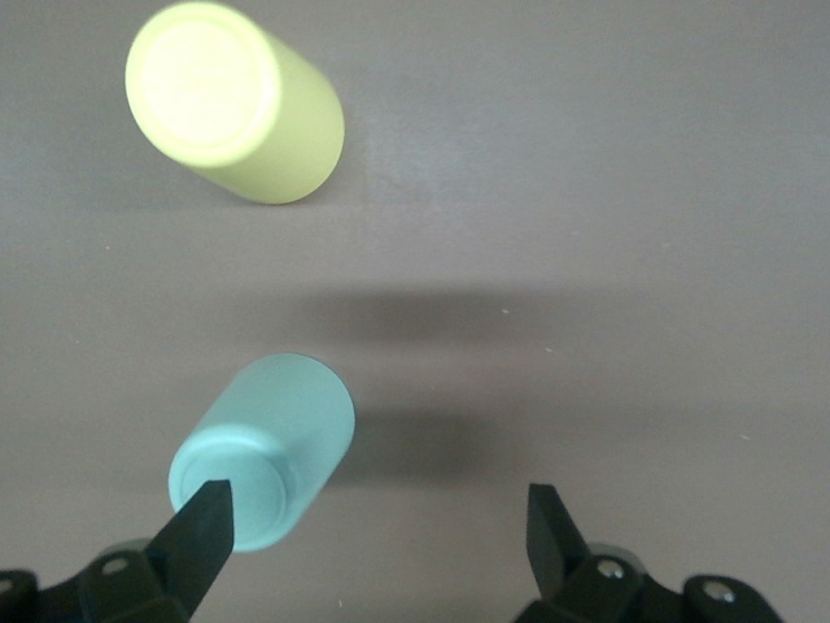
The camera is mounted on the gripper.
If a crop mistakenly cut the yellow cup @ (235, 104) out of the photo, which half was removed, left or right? left
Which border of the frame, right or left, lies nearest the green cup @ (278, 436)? left
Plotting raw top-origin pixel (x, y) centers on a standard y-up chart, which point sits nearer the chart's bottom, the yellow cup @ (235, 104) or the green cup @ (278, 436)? the yellow cup
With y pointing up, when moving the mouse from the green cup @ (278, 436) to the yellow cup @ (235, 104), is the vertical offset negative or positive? positive
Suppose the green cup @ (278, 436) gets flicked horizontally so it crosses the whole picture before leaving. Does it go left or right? right
